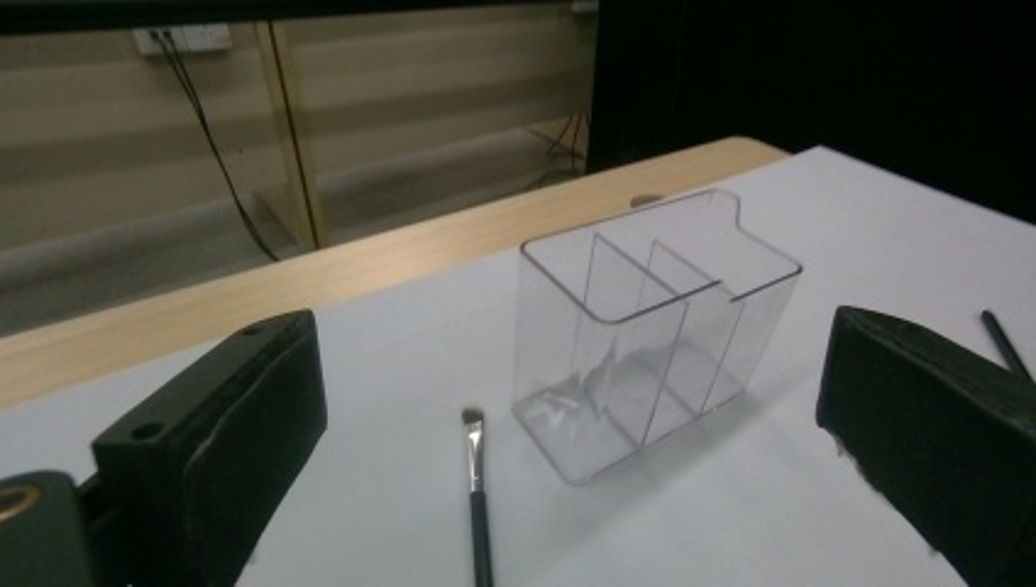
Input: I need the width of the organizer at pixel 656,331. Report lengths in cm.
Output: roughly 14.3 centimetres
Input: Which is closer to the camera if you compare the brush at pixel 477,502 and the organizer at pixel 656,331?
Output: The organizer is closer to the camera.
